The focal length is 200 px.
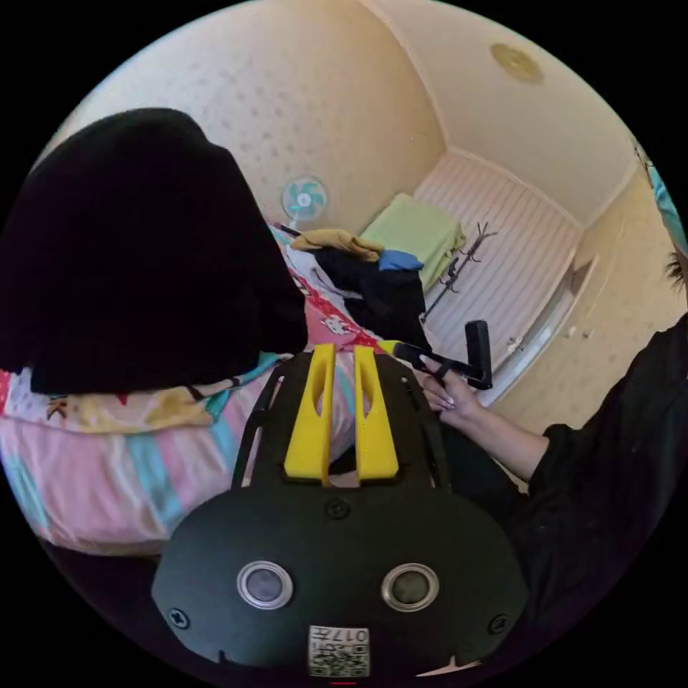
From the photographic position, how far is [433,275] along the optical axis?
7.085 ft

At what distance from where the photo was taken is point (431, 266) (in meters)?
2.095

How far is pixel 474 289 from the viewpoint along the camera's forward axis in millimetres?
1998

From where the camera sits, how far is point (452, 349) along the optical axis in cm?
219.1

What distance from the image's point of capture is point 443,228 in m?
1.916

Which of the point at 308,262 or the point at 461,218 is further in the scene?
the point at 461,218

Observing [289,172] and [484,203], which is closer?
[289,172]

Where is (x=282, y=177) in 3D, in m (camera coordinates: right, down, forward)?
(-0.564, -1.484, 1.294)

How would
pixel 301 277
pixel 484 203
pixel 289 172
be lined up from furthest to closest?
pixel 484 203
pixel 289 172
pixel 301 277

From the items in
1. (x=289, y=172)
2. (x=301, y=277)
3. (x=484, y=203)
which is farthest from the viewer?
(x=484, y=203)

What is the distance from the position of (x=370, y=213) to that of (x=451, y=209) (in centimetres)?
107.6

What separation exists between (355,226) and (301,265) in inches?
75.27

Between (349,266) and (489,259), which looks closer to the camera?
(349,266)

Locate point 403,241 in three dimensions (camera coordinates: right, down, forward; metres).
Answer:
(0.646, -1.293, 2.125)

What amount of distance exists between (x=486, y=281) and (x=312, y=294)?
7.302 ft

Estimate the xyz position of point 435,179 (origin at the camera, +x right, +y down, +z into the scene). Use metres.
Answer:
(1.217, -2.392, 2.052)

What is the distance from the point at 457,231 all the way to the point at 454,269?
469 millimetres

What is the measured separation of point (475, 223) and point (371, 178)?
136.4 centimetres

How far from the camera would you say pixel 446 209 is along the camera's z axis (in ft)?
6.764

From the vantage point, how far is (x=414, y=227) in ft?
6.771

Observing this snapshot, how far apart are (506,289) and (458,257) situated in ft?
2.168

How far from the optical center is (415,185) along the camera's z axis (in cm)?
218.6

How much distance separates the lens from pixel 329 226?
77.55 inches
